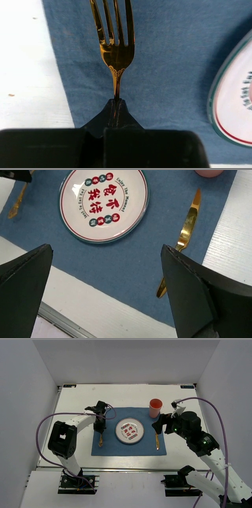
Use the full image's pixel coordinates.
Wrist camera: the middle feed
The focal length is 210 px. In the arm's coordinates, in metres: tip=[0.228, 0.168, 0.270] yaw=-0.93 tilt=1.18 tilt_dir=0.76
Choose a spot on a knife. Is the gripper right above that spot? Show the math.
Knife: at (186, 228)
Going straight down, the gripper lands at: (150, 271)
Error right in the image ≈ 0.070 m
Error up in the image ≈ 0.076 m
Image right, in the arm's axes = (cos(yaw), sin(yaw)) = (cos(-0.93), sin(-0.93)) = (0.598, -0.802)
Image up, in the arm's axes = (-sin(yaw), cos(yaw)) = (0.802, 0.598)
Move = error right × image right + error up × image up = 0.070 × (0.598, -0.802) + 0.076 × (0.802, 0.598) = (0.103, -0.011) m
New position = tip + move = (0.228, 0.168) + (0.103, -0.011) = (0.331, 0.157) m
Distance to move = √(0.103² + (-0.011)²) = 0.104 m
Lined up (within 0.02 m)? 0.104 ≥ 0.02, so no
